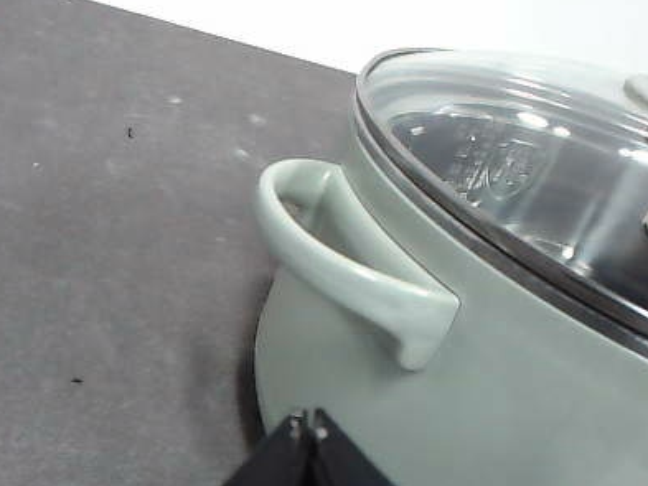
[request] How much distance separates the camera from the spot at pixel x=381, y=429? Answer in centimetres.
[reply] Around 21 centimetres.
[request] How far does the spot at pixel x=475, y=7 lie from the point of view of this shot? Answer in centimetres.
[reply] Around 77 centimetres.
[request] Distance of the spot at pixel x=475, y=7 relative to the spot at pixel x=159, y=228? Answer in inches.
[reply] Around 20 inches.
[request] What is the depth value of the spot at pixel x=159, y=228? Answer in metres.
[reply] Around 0.40 metres.
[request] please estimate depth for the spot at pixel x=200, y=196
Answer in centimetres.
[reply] Around 44 centimetres.
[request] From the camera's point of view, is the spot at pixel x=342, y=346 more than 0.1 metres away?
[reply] Yes.
